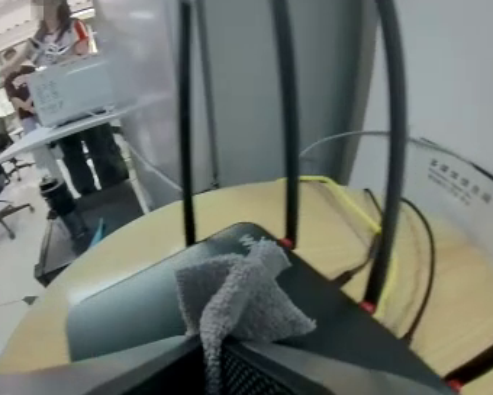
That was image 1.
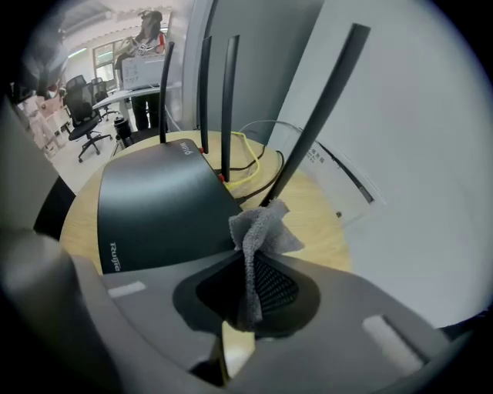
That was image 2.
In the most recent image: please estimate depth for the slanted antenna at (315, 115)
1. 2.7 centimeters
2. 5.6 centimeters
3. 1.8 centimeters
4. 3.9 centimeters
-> 2. 5.6 centimeters
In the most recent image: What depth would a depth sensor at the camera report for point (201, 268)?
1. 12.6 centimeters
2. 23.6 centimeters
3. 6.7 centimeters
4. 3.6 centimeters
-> 3. 6.7 centimeters
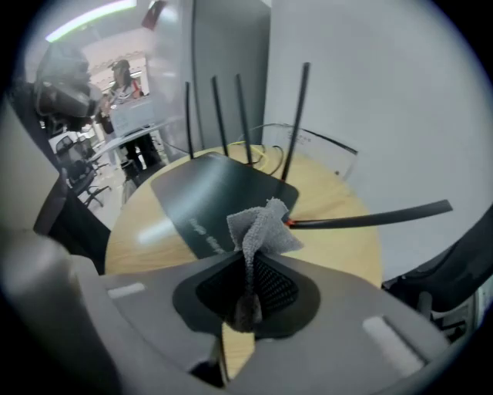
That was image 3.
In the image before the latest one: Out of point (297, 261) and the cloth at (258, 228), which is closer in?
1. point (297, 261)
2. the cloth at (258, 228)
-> 1. point (297, 261)
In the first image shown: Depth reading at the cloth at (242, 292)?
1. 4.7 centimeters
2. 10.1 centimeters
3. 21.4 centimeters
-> 2. 10.1 centimeters
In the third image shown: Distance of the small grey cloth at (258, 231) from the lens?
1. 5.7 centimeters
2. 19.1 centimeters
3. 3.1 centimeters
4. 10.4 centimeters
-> 4. 10.4 centimeters
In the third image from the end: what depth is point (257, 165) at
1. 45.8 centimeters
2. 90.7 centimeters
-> 1. 45.8 centimeters
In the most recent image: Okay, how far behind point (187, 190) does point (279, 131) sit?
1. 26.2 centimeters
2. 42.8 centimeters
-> 1. 26.2 centimeters
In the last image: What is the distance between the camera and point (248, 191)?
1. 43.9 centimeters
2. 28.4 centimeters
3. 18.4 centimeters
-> 3. 18.4 centimeters
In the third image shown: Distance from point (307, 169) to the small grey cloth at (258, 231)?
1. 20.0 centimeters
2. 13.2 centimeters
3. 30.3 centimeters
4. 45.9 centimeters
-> 3. 30.3 centimeters
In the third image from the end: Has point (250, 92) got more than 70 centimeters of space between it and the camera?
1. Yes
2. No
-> 2. No
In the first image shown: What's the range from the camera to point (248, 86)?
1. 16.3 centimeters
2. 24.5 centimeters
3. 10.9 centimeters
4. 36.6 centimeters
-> 4. 36.6 centimeters
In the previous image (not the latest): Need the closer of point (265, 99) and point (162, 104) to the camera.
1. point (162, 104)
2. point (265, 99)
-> 1. point (162, 104)
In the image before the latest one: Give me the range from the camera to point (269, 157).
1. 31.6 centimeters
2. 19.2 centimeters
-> 1. 31.6 centimeters
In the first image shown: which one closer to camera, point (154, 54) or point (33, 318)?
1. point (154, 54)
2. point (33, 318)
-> 2. point (33, 318)
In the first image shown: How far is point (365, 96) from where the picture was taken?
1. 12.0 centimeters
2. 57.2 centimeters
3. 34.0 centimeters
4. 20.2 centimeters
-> 2. 57.2 centimeters
